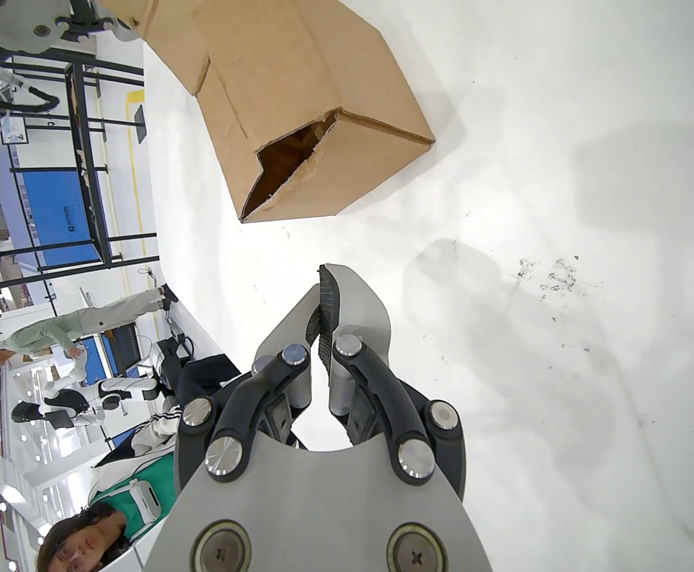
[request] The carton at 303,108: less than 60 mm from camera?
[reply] No.
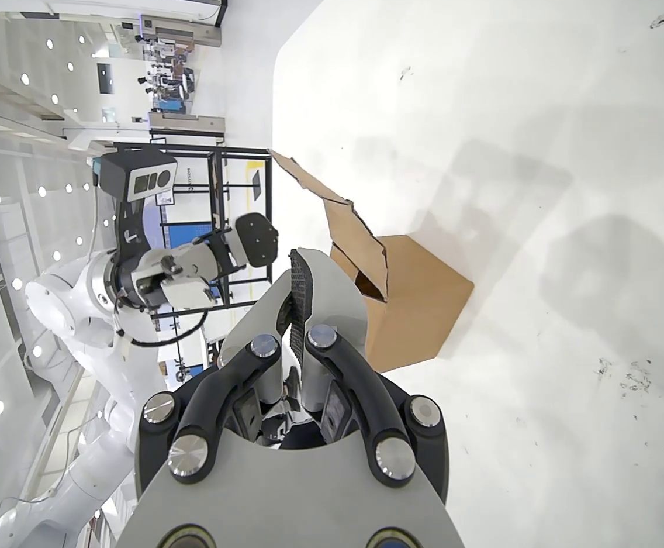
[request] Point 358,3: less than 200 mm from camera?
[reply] No.
